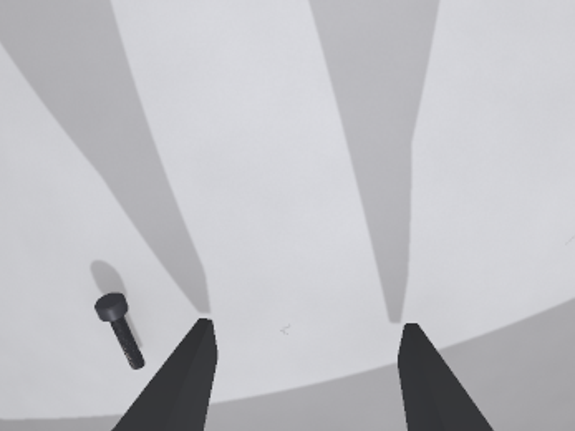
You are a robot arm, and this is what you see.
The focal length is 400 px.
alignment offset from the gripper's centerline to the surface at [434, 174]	Right 1 inch; up 2 inches
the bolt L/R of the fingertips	Left
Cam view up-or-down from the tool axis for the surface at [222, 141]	Up
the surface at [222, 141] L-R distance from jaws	Left 1 inch
